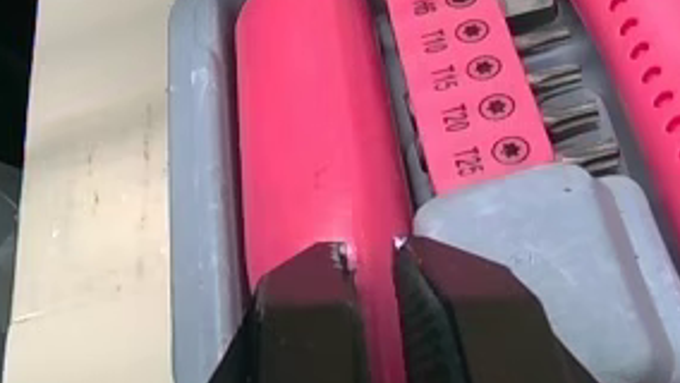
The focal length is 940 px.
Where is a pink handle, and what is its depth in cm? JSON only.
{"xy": [314, 168], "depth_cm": 12.3}
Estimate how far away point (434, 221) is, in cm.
11.7
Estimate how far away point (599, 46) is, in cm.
13.2
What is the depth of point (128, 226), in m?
0.158
